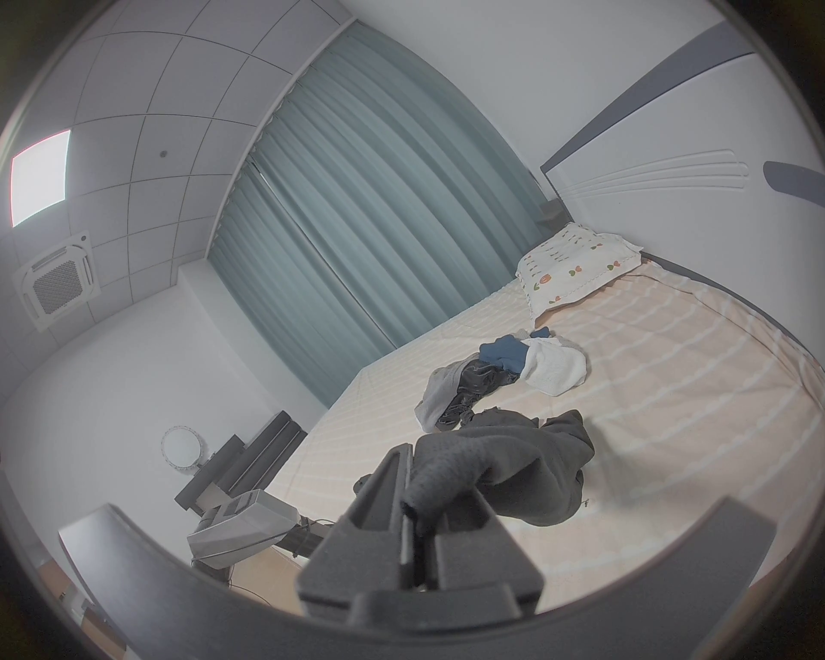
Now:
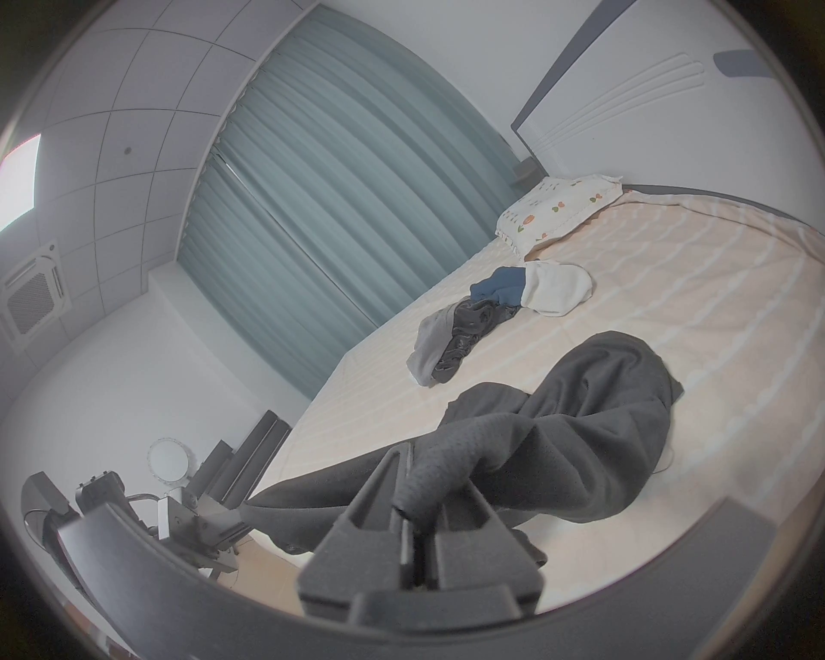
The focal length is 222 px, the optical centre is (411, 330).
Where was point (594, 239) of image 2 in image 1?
[602, 313]
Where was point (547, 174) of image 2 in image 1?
[572, 220]
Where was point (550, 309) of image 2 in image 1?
[544, 389]
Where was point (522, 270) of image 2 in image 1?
[525, 348]
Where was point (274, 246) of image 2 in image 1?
[302, 259]
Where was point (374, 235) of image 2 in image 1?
[399, 260]
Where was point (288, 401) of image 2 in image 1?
[303, 404]
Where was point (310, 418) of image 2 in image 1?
[323, 431]
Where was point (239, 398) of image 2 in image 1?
[255, 396]
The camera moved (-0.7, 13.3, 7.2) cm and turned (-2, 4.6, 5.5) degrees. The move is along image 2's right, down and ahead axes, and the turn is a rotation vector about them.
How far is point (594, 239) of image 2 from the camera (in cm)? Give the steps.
Same point in image 1: (602, 313)
Lens distortion: too large to triangulate
Depth ≈ 47.4 cm
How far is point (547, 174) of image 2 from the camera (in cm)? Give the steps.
Same point in image 1: (572, 220)
Lens distortion: too large to triangulate
Depth ≈ 93.8 cm
